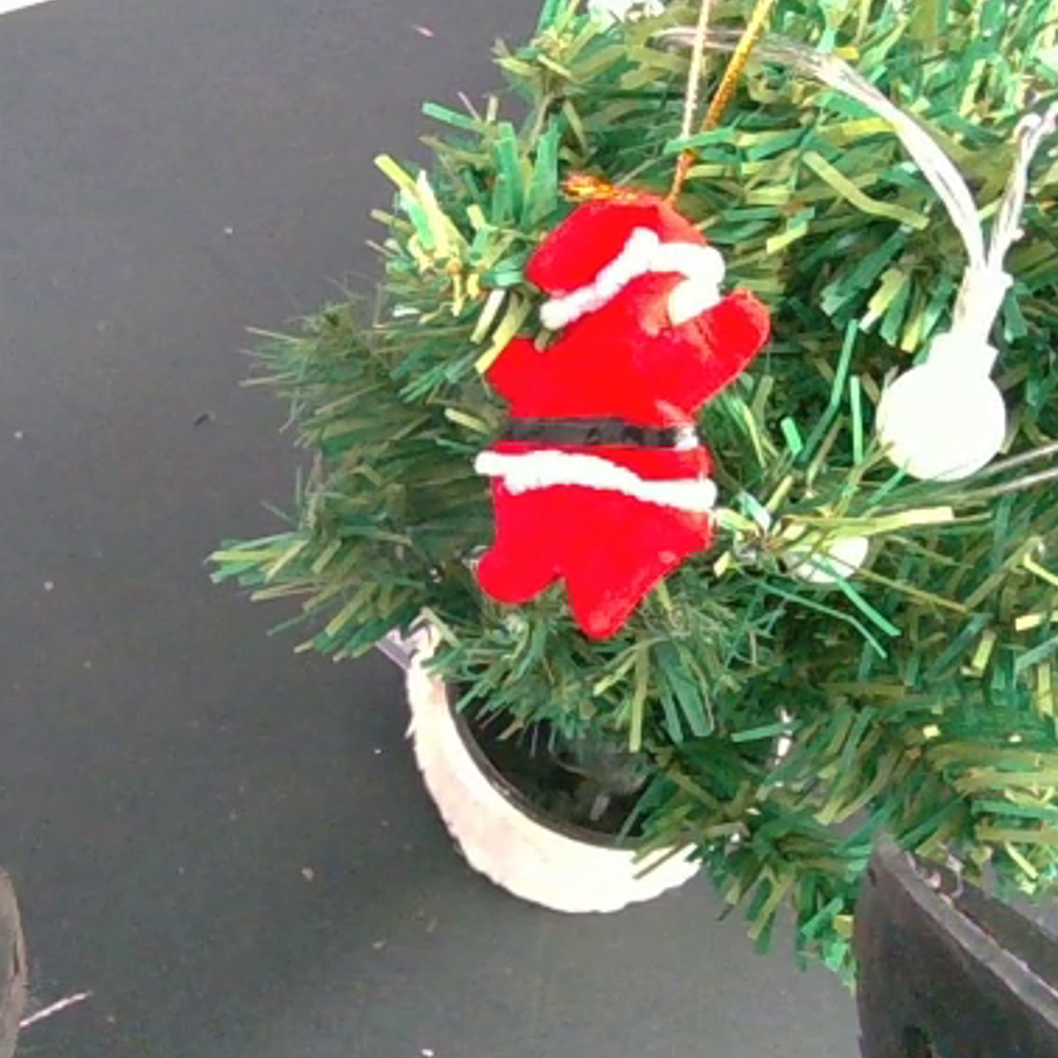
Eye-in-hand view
Q1. To push the white ball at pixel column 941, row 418 off the nearer of the photo's left and right edges, which side of it do I poke, left or right?
(1) left
(2) right
A1. (1) left

Q2. Suppose the red Santa ornament leans over sideways onto the white ball. Which side of the red Santa ornament should be propped, right or left, camera's view?
(1) right
(2) left
A2. (1) right

